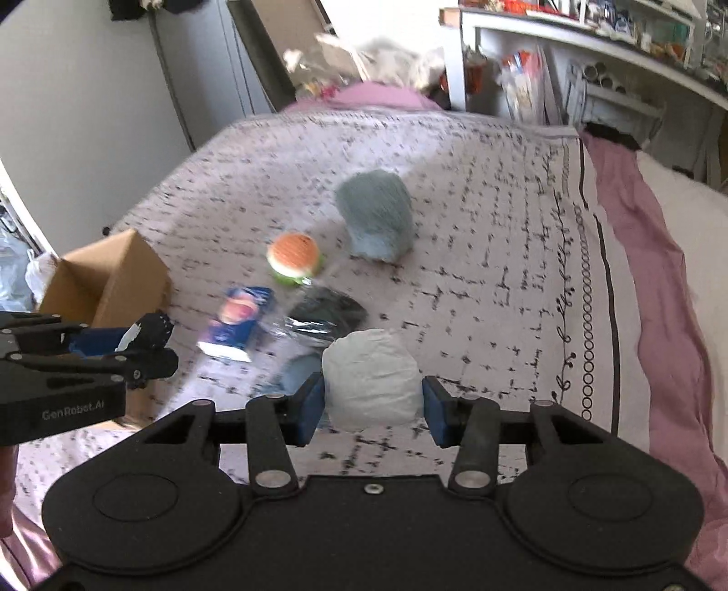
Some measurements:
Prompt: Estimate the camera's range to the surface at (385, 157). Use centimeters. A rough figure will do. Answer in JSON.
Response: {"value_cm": 48}

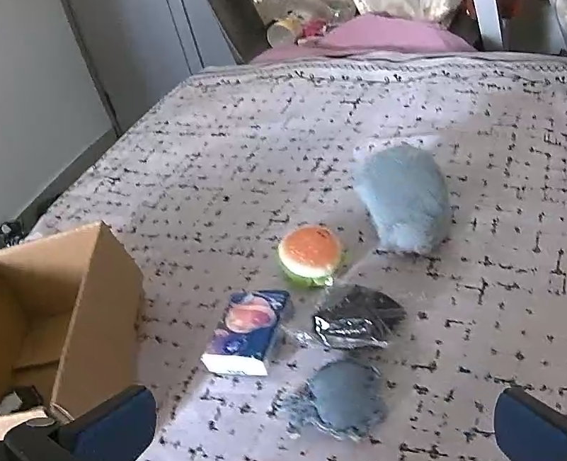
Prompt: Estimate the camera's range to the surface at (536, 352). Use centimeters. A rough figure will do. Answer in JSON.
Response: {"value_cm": 34}

